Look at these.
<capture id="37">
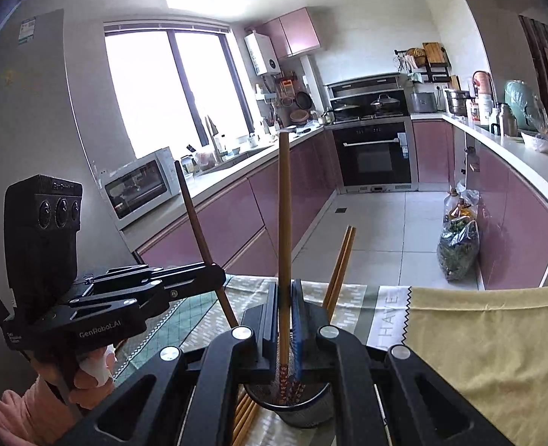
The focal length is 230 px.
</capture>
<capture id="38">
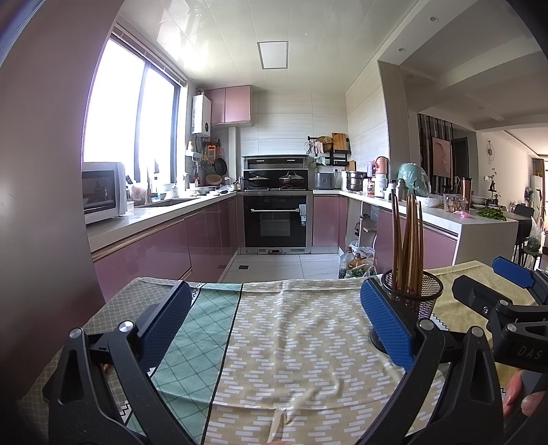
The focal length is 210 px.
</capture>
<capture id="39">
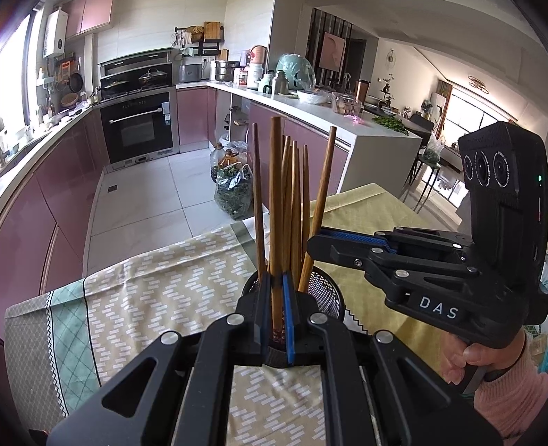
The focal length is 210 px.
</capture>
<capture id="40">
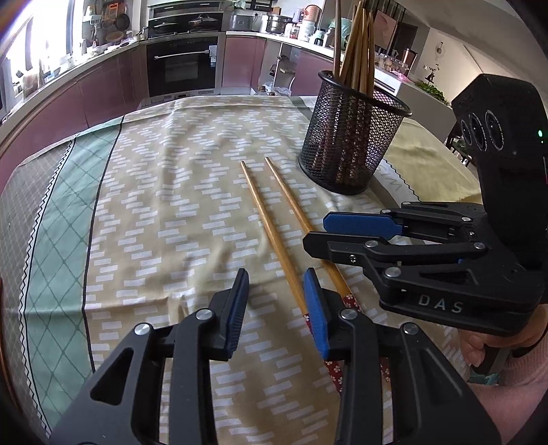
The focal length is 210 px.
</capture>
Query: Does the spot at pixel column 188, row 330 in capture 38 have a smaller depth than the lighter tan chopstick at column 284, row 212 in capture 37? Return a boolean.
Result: false
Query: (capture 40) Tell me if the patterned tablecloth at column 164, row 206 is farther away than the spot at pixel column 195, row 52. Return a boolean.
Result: false
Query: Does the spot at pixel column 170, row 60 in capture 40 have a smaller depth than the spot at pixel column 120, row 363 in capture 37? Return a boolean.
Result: false
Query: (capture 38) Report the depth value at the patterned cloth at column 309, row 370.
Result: 0.21 m
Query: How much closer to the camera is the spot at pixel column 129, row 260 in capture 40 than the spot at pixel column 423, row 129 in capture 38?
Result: 2.64 m
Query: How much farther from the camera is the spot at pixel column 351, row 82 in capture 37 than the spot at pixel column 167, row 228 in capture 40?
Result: 2.06 m
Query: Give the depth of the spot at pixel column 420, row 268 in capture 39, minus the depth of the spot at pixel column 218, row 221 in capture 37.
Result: -0.99 m
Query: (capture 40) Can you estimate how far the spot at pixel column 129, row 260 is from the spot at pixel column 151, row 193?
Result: 0.06 m
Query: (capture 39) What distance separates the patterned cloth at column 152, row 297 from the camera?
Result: 0.25 m
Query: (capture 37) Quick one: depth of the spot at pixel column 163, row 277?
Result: 0.14 m
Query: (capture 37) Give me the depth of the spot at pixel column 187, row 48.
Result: 1.61 m
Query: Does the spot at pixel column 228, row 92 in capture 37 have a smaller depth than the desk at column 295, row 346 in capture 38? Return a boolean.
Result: false
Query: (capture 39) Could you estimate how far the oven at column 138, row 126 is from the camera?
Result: 1.72 m
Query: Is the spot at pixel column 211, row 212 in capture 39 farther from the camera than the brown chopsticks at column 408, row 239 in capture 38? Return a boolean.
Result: true
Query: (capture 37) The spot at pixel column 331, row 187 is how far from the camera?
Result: 2.49 m
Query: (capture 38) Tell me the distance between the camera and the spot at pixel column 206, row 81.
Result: 2.26 m
